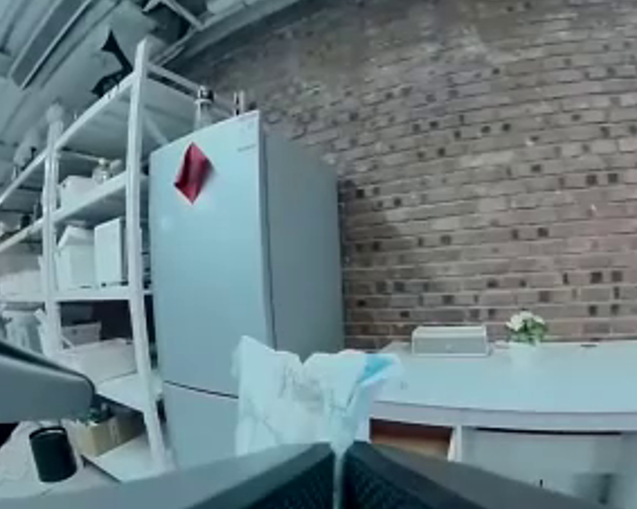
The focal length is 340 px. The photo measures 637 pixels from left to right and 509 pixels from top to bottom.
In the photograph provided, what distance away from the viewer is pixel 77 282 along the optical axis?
1480mm

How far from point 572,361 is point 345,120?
1.273 m

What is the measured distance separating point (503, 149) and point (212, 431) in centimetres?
141.3

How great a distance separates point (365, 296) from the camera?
54.82 inches

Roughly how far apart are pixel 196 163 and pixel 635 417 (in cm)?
130.0

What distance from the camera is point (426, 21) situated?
50.16 inches

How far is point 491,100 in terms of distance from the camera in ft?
3.765

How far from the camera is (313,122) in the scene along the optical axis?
154.0 centimetres

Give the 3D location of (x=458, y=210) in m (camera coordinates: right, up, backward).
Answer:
(0.523, 0.171, -1.214)

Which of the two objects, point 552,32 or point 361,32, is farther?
point 361,32

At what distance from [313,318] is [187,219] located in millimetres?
528

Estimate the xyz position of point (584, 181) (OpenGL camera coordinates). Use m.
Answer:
(0.921, 0.273, -0.984)

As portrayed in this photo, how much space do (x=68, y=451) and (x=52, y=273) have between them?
959mm

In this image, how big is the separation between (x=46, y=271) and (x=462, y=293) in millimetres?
2064

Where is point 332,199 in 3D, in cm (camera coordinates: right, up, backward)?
(5.4, 22.4, -136.8)

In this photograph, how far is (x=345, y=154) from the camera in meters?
1.455

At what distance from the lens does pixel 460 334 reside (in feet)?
3.275

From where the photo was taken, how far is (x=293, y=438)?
0.122 m

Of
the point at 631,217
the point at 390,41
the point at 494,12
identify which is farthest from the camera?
the point at 390,41

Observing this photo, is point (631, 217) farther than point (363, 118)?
No

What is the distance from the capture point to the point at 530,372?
30.46 inches

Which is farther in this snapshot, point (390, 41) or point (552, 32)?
point (390, 41)

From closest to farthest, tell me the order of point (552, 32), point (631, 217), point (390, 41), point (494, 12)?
point (631, 217)
point (552, 32)
point (494, 12)
point (390, 41)
